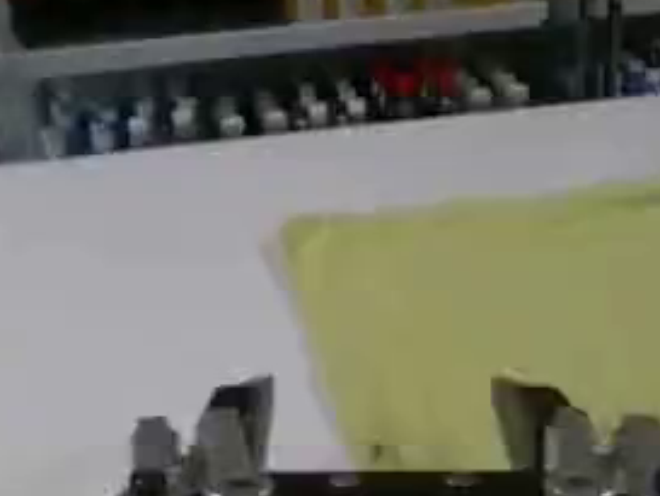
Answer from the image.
Prompt: distance camera pixel x=51, y=414
In centimetres, please.
Response: Roughly 33.2 cm from the viewpoint.

Prompt: in the picture how much farther away pixel x=61, y=27 is than pixel x=342, y=335
In centimetres, please.
Response: 88.8 cm more distance.

Prompt: From this vantage point, how far off is pixel x=419, y=385 (centimetres)?
Response: Somewhere near 33.1 cm.

Prompt: Which has the larger depth value, pixel x=42, y=56 or pixel x=644, y=185?
Response: The more distant is pixel x=42, y=56.

Prompt: I need the actual distance from pixel x=419, y=385 to pixel x=644, y=185, not the on-screen one. In centimetres, please.
Response: Roughly 23.5 cm.

